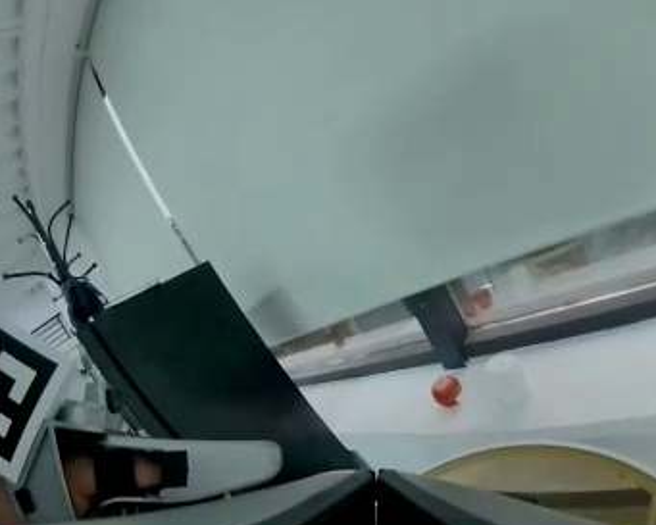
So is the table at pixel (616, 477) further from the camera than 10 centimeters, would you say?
Yes.

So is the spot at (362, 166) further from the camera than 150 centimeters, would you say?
No.

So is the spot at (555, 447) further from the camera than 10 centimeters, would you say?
Yes.

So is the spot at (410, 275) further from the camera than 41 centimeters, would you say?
Yes.

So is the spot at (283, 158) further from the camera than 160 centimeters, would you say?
No.

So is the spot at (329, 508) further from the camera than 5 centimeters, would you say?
Yes.

